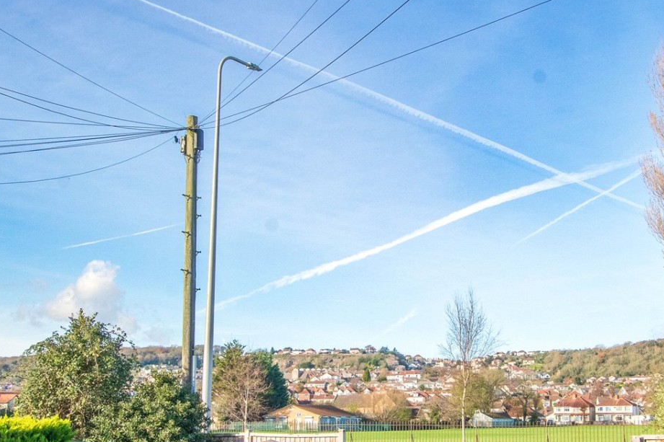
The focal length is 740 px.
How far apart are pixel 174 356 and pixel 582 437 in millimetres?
27966

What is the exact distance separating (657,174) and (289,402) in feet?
196

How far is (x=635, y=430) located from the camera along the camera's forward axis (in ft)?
117

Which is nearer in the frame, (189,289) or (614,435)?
(189,289)

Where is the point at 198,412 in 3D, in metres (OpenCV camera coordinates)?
(-2.67, 3.86, 14.88)

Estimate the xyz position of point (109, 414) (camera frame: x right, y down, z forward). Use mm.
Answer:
(-4281, 3772, 14490)

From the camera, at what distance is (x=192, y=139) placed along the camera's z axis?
55.9ft

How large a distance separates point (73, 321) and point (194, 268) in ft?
8.75

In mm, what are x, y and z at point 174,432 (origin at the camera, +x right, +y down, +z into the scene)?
(-2995, 4056, 14196)

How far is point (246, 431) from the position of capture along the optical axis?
15372 millimetres

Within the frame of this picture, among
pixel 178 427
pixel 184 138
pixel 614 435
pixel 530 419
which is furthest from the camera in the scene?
pixel 530 419

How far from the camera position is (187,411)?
1460 centimetres

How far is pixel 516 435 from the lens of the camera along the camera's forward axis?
156 feet

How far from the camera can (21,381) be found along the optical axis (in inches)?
601

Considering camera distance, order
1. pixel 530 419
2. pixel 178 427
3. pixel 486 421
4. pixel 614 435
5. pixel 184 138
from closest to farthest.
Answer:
pixel 178 427 < pixel 184 138 < pixel 614 435 < pixel 530 419 < pixel 486 421

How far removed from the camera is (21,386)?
1512 cm

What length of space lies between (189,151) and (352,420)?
155ft

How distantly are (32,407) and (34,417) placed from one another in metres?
0.49

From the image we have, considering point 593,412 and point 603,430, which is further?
point 593,412

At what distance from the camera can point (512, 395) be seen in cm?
4962

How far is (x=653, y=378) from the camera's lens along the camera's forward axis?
18028 millimetres

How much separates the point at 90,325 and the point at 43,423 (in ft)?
9.33

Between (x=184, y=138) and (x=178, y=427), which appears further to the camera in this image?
(x=184, y=138)
